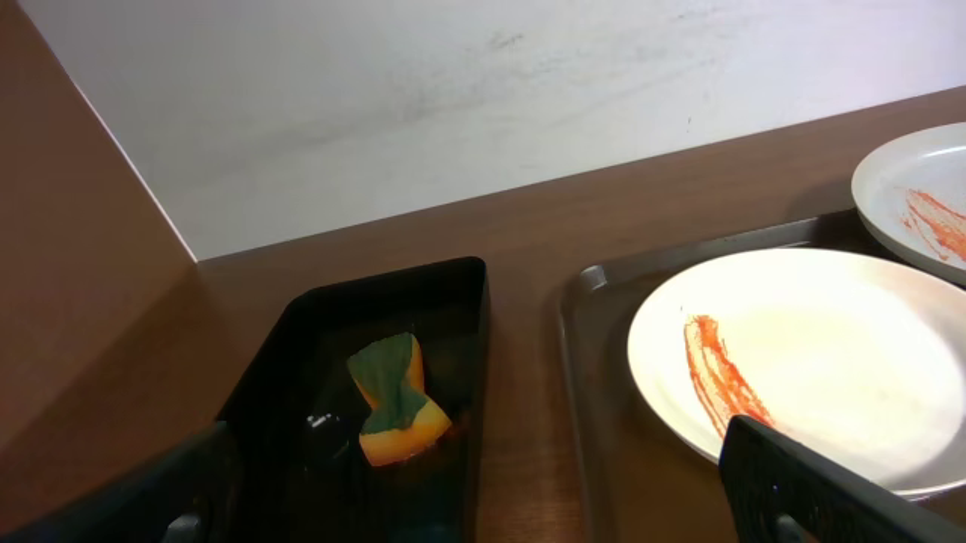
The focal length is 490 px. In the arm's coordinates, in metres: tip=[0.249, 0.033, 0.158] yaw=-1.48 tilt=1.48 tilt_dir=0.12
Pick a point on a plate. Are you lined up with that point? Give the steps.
Plate: at (833, 325)
Where the gripper would land if it went straight down: below the image
Gap right in the image ~ 0.180 m
Gap up in the image ~ 0.177 m
Image right, in the arm's axes = (cos(yaw), sin(yaw)) = (cos(-1.48), sin(-1.48)) = (0.091, -0.996)
Image up, in the arm's axes = (-sin(yaw), cos(yaw)) = (0.996, 0.091)
Move = gap right * image right + gap up * image up = 0.180 * (0.091, -0.996) + 0.177 * (0.996, 0.091) = (0.193, -0.163) m
Goal = tip + move = (0.249, 0.033) + (0.193, -0.163) = (0.442, -0.130) m
Length of the move = sqrt(0.193**2 + (-0.163)**2) = 0.253 m
Lined up (within 0.02 m)? 0.253 >= 0.02, so no
